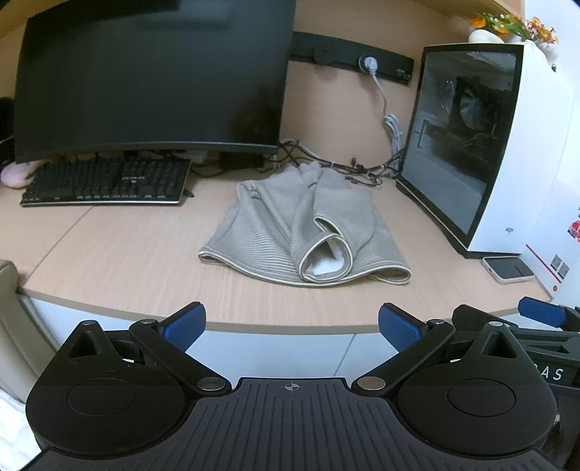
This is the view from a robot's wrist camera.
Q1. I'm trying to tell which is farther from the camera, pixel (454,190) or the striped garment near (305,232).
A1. Pixel (454,190)

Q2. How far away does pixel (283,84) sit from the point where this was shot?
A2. 0.452 metres

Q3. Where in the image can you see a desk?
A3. (109,261)

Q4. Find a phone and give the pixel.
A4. (508,270)

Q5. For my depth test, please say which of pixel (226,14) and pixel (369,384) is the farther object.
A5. Pixel (226,14)

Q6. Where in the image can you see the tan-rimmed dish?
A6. Tan-rimmed dish not visible

